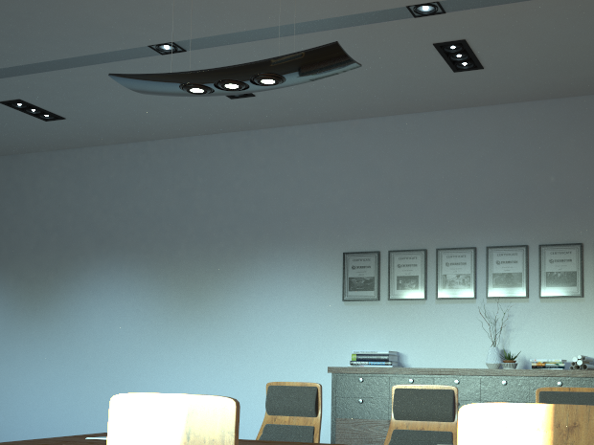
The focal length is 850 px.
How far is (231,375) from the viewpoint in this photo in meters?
8.73

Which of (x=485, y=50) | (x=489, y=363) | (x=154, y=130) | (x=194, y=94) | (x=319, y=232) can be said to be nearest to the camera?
(x=194, y=94)

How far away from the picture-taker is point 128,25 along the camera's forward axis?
6.50m

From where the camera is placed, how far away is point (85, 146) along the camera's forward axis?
9.99 metres

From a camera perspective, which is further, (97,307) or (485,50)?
(97,307)

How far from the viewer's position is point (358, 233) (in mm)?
8391

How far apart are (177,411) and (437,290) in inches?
233

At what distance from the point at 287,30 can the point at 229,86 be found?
2.52 meters

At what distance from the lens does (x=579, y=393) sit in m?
4.53

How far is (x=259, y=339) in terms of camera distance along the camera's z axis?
28.4 feet

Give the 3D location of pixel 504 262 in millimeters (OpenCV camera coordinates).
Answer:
(1904, 366, 7705)

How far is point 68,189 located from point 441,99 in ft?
14.9

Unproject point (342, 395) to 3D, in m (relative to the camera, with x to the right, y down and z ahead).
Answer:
(0.40, 1.53, 7.39)

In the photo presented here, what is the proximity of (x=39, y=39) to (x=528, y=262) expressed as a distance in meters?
4.52

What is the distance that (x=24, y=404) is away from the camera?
32.2 ft

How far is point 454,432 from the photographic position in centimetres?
466

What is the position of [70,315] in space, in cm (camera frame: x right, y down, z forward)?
(-256, 106, 972)

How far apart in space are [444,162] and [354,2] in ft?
8.42

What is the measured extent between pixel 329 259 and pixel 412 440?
3.87 meters

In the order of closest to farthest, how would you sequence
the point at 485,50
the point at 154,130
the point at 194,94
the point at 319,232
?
1. the point at 194,94
2. the point at 485,50
3. the point at 319,232
4. the point at 154,130

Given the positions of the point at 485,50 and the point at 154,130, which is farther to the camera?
the point at 154,130

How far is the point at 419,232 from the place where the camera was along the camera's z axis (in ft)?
26.7

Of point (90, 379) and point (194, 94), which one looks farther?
point (90, 379)
